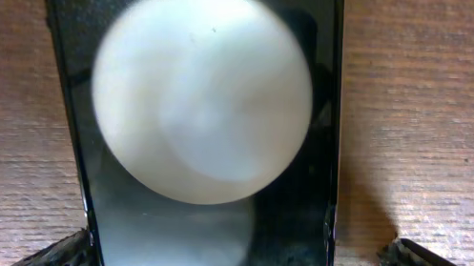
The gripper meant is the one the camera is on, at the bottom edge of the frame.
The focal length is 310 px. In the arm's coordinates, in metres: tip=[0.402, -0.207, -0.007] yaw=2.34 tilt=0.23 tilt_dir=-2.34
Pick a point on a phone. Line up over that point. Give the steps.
Phone: pixel (244, 251)
Going straight down, the gripper lands at: (245, 253)
Gap right in the image ≈ 0.000 m
Gap up in the image ≈ 0.001 m
Image right, in the arm's axes = (cos(yaw), sin(yaw)) = (cos(2.34), sin(2.34)) = (-0.696, 0.718)
Image up, in the arm's axes = (-sin(yaw), cos(yaw)) = (-0.718, -0.696)
Move = gap right · image right + gap up · image up = 0.000 · (-0.696, 0.718) + 0.001 · (-0.718, -0.696) = (-0.001, -0.001) m
New position = tip + move = (0.402, -0.207) + (-0.001, -0.001) = (0.401, -0.208) m
Distance to move = √((-0.001)² + (-0.001)²) = 0.001 m
Already lined up (within 0.02 m)? 0.001 < 0.02, so yes
